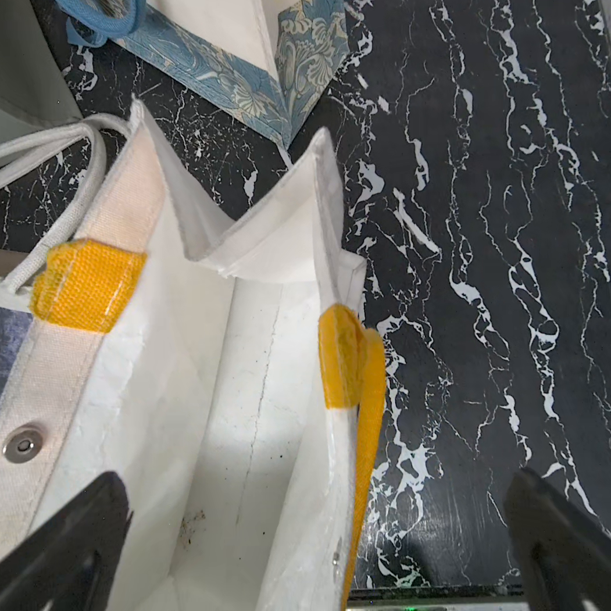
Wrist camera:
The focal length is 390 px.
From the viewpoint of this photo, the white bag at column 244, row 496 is 336 mm away.
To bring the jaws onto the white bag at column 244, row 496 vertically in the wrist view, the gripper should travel 227 mm down.
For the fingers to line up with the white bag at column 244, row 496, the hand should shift 67 mm left.
